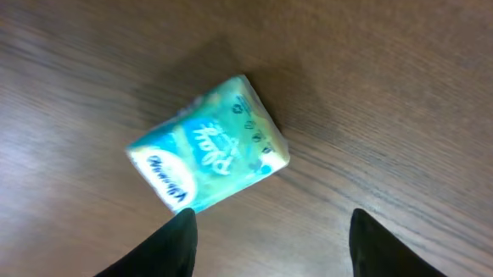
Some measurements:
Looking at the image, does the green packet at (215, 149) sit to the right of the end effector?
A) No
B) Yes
A) No
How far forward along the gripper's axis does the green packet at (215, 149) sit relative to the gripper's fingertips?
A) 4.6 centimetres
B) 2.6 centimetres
A) 4.6 centimetres
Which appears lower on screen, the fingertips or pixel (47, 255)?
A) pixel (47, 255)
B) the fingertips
A) pixel (47, 255)
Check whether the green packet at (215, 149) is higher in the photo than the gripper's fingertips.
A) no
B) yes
B) yes
